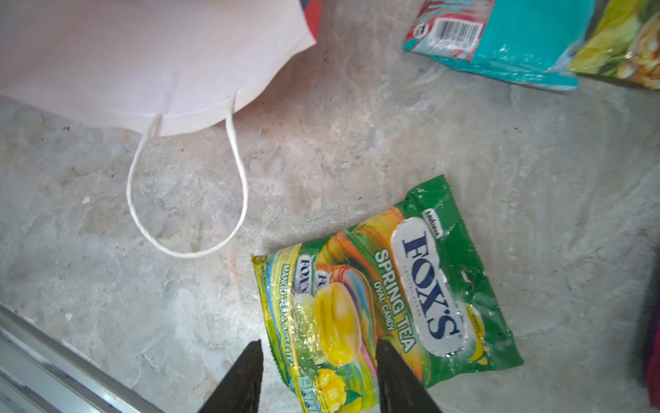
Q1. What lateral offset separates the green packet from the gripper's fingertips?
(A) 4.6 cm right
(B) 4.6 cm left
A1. A

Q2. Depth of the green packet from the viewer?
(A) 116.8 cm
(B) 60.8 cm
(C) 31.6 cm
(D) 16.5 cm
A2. D

